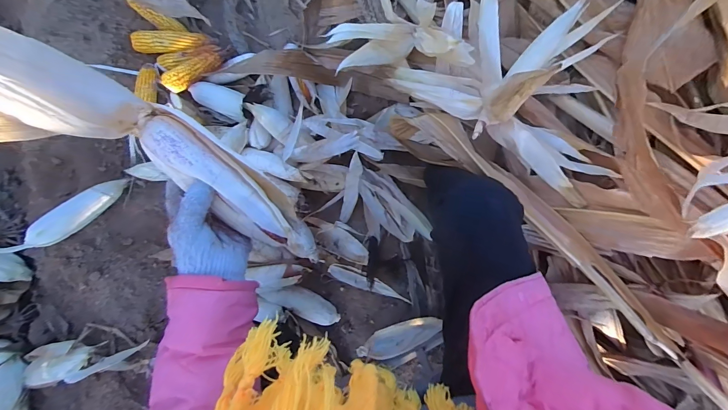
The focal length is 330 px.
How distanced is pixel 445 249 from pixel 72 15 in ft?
3.645

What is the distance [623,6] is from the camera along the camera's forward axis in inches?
18.54

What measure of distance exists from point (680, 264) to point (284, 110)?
0.856 m

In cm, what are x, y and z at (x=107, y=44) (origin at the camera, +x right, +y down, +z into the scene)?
(-64.0, -40.2, 83.2)

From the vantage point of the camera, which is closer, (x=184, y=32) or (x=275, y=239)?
(x=275, y=239)

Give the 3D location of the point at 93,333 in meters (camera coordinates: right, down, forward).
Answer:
(-0.581, 0.276, 0.715)

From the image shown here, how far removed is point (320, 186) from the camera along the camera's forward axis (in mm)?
778

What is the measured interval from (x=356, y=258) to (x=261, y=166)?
0.316 meters

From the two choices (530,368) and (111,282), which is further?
(111,282)

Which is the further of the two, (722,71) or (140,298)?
(140,298)

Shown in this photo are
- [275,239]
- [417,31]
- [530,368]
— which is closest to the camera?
[530,368]

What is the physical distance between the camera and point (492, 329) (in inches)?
12.02

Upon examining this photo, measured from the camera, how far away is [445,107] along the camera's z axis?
57.5 cm

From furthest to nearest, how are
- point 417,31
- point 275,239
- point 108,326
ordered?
point 108,326 → point 417,31 → point 275,239

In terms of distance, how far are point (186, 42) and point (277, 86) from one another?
25.7 centimetres

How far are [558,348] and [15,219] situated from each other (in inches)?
47.25

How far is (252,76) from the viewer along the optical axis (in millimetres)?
894

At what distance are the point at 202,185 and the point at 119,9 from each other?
2.764ft

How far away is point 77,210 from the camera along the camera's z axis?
748mm

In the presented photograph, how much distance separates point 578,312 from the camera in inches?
21.85

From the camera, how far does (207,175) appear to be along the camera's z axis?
14.07 inches

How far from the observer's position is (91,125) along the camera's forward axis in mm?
293

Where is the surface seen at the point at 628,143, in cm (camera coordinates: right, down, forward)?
(32.2, -7.5, 40.5)
